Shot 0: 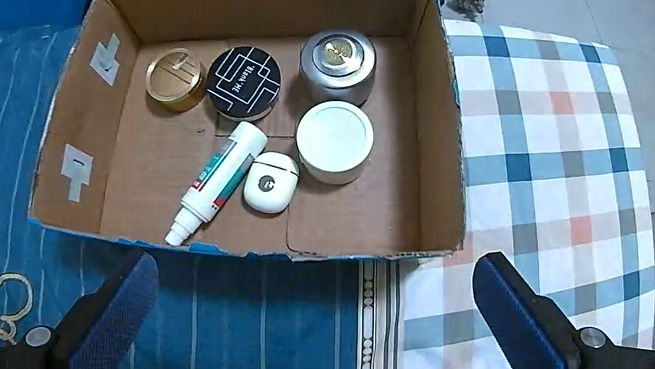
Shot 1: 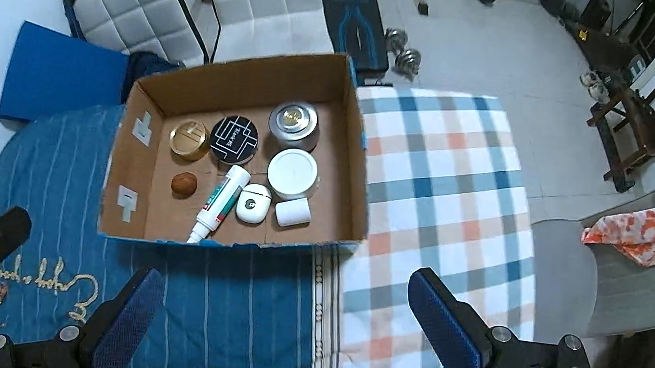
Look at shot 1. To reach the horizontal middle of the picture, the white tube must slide right.
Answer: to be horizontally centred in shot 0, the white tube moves right.
